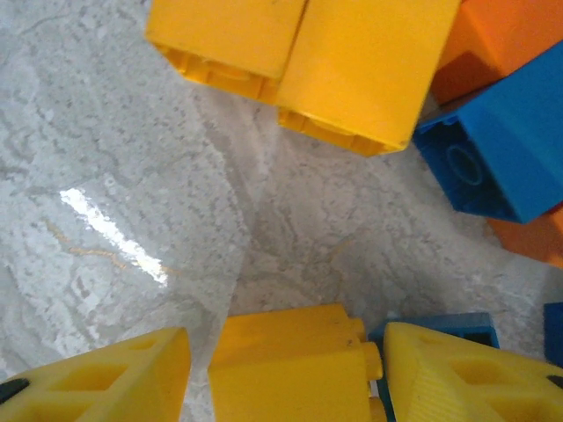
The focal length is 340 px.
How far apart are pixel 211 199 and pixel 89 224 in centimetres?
4.0

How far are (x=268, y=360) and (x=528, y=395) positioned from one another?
0.051 meters

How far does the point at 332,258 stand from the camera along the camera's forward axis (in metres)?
0.112

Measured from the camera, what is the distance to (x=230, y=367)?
0.267 ft

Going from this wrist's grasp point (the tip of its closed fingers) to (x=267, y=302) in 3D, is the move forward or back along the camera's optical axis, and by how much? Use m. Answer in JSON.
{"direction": "forward", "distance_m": 0.020}

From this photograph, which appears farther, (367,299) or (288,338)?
(367,299)

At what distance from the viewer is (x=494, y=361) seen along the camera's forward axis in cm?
6.8

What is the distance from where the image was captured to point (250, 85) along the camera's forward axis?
0.094 m

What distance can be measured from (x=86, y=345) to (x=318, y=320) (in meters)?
0.078

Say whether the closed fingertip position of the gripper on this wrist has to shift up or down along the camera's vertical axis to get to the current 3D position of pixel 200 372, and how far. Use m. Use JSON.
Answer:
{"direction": "down", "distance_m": 0.019}

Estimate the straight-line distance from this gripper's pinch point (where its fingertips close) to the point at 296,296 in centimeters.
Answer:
2.1

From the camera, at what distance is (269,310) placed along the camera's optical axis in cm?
11.4

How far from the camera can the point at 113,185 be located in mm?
109

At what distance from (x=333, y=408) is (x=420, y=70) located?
80 mm

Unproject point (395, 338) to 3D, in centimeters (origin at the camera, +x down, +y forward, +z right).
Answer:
(3.1, 8.3, 2.7)

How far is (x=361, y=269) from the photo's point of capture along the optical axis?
11.3 cm

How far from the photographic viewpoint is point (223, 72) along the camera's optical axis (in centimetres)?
8.4

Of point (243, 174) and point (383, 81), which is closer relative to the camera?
point (383, 81)

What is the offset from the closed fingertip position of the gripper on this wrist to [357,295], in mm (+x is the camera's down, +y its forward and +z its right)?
(-7, 20, 24)

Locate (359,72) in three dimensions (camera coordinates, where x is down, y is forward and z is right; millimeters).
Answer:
(-31, 76, 17)

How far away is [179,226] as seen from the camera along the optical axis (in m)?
0.110

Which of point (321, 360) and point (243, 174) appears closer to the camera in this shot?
point (321, 360)

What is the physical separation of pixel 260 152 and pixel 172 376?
0.219ft

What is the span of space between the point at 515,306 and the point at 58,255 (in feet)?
0.500

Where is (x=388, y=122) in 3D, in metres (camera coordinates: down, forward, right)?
(-0.020, 0.077, 0.024)
